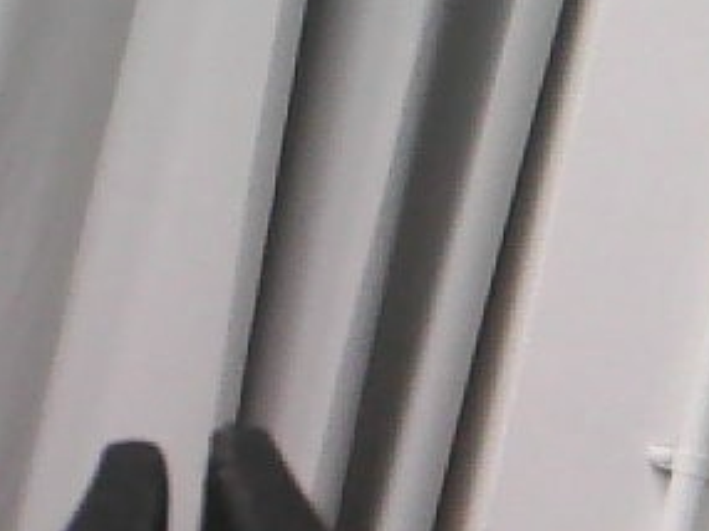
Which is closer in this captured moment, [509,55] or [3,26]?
[3,26]

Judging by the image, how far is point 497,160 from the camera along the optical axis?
2.617ft

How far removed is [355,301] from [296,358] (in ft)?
0.175

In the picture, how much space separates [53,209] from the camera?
773 mm

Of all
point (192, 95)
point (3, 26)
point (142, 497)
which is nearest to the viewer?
point (142, 497)

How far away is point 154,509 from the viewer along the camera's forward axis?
0.317ft

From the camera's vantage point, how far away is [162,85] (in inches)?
30.66

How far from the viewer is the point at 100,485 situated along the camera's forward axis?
100 mm

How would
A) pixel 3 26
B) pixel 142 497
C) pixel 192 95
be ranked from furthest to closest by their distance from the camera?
1. pixel 192 95
2. pixel 3 26
3. pixel 142 497

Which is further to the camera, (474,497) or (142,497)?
(474,497)

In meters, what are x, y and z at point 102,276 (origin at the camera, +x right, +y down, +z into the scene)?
(-0.165, 0.008, 0.786)

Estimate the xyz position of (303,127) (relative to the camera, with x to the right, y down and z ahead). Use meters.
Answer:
(-0.033, -0.090, 0.789)

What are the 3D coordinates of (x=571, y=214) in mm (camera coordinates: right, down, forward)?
(137, -33, 801)

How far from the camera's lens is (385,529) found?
0.802 meters

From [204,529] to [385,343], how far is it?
0.699 metres

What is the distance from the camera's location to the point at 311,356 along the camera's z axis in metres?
0.787

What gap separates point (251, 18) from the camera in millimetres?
755

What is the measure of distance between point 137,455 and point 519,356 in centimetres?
70.6

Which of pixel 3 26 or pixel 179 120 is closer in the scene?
pixel 3 26

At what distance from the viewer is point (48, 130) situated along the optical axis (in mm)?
759

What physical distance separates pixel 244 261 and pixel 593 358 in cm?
23.0

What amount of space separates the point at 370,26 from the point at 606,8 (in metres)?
0.152

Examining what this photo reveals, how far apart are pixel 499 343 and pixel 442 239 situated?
0.254ft
